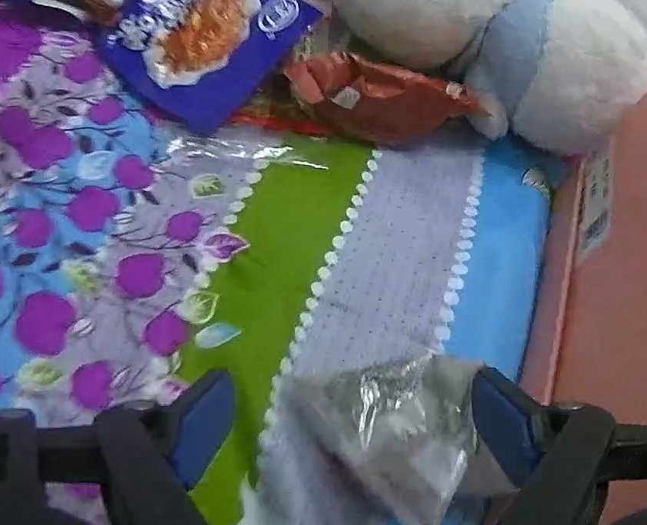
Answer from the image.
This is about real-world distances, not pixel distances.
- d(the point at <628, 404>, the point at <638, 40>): 9 inches
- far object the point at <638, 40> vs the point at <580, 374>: The point at <638, 40>
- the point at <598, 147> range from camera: 12 inches
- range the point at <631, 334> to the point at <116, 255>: 8 inches
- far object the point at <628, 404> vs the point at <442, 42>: The point at <442, 42>
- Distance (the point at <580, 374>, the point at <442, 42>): 8 inches
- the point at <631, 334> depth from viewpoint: 7 inches
